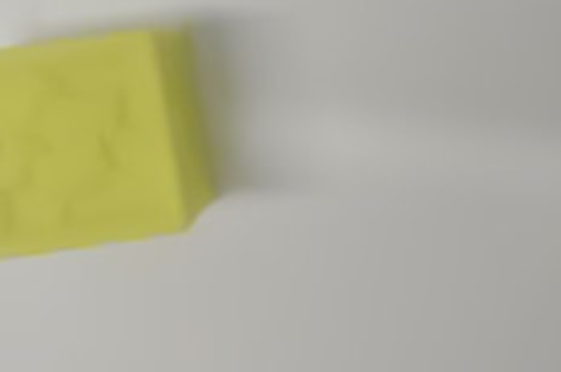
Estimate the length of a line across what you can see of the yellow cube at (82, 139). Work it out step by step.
Real span ≈ 5.3 cm
Edge pixels: (67, 39), (98, 242)
Span in the image = √((98 − 67)² + (242 − 39)²) = 205 px
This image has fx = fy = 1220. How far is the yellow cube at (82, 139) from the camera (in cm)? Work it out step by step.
Distance from the camera = focal length × real span ÷ span in the image = 1220 × 5.3 ÷ 205 = 31.5 cm
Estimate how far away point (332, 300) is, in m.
0.387
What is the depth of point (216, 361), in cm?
39.3
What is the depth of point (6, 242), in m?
0.329
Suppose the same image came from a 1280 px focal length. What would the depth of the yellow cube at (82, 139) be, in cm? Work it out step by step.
Distance from the camera = focal length × real span ÷ span in the image = 1280 × 5.3 ÷ 205 = 33.1 cm
